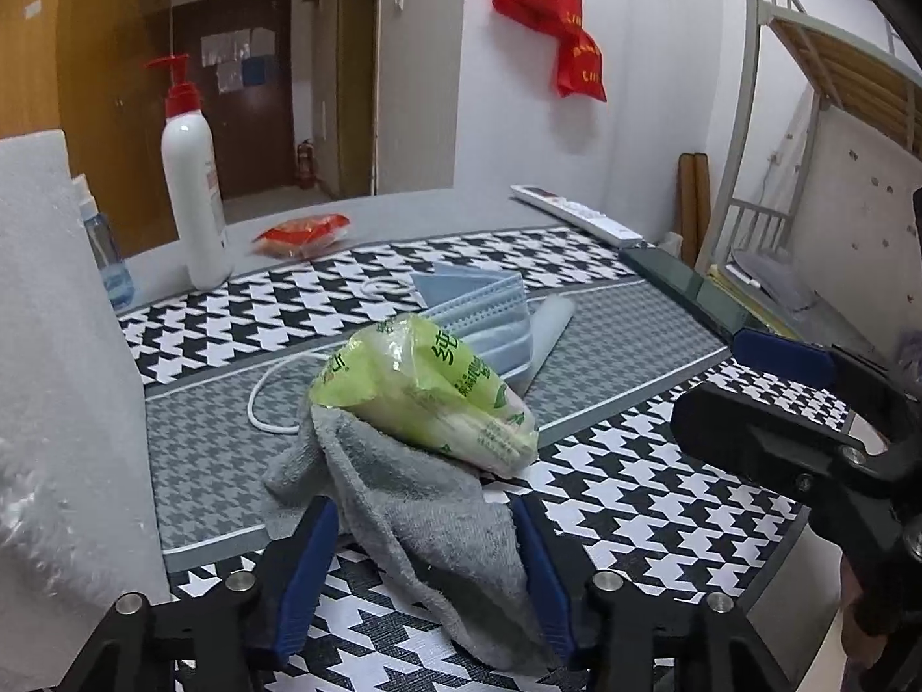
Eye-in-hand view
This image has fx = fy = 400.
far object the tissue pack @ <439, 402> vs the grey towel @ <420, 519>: tissue pack
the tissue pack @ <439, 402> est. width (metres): 0.043
